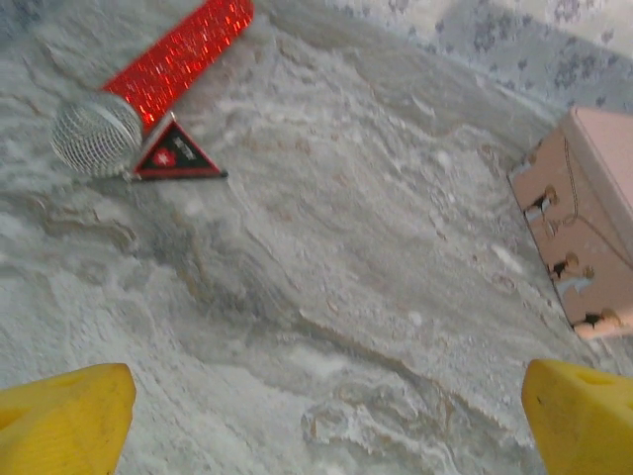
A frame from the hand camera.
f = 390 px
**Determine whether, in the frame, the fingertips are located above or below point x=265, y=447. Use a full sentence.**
The fingertips appear above point x=265, y=447 in the frame.

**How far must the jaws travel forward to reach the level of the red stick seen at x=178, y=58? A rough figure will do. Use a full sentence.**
Moving straight along its axis, the tool tip reaches the level of the red stick seen at x=178, y=58 after 25 centimetres.

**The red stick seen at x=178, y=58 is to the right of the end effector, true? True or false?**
false

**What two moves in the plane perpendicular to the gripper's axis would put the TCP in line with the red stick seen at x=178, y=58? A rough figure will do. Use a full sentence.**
The in-plane displacement from the gripper axis to the red stick seen at x=178, y=58 amounts to 11 centimetres to the left and 7 centimetres up.

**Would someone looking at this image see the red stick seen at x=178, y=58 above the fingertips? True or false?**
True.

